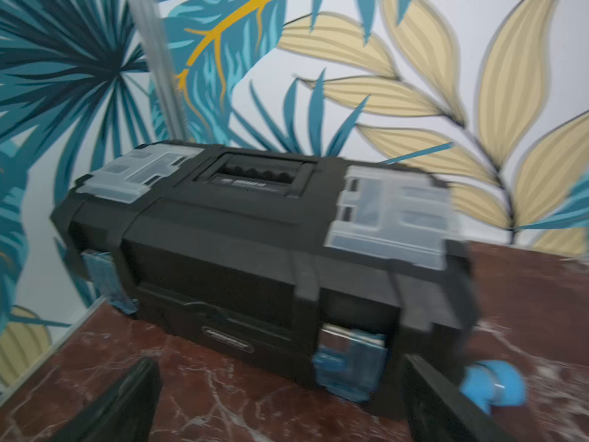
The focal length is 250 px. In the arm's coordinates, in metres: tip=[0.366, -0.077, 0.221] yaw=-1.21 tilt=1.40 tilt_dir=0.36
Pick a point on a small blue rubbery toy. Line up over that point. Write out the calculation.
Small blue rubbery toy: pixel (495, 384)
Where the gripper would land: below the picture
Offset right in the picture ≈ 0.211 m
Offset up in the picture ≈ 0.061 m
Picture right, in the arm's axes = (cos(yaw), sin(yaw)) = (cos(-1.21), sin(-1.21)) = (0.353, -0.936)
Picture up, in the arm's axes = (-sin(yaw), cos(yaw)) = (0.936, 0.353)
Move = offset right × picture right + offset up × picture up = 0.211 × (0.353, -0.936) + 0.061 × (0.936, 0.353) = (0.132, -0.176) m
Goal = tip + move = (0.366, -0.077) + (0.132, -0.176) = (0.498, -0.253) m
Length of the move = √(0.132² + (-0.176)²) = 0.220 m
Lined up already (within 0.02 m)? 0.220 ≥ 0.02, so no
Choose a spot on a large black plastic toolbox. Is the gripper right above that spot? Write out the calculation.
Large black plastic toolbox: pixel (230, 249)
Where the gripper would land: below the picture
Offset right in the picture ≈ -0.037 m
Offset up in the picture ≈ 0.104 m
Picture right, in the arm's axes = (cos(yaw), sin(yaw)) = (cos(-1.21), sin(-1.21)) = (0.353, -0.936)
Picture up, in the arm's axes = (-sin(yaw), cos(yaw)) = (0.936, 0.353)
Move = offset right × picture right + offset up × picture up = -0.037 × (0.353, -0.936) + 0.104 × (0.936, 0.353) = (0.084, 0.071) m
Goal = tip + move = (0.366, -0.077) + (0.084, 0.071) = (0.450, -0.006) m
Length of the move = √(0.084² + 0.071²) = 0.110 m
Lined up (within 0.02 m)? 0.110 ≥ 0.02, so no
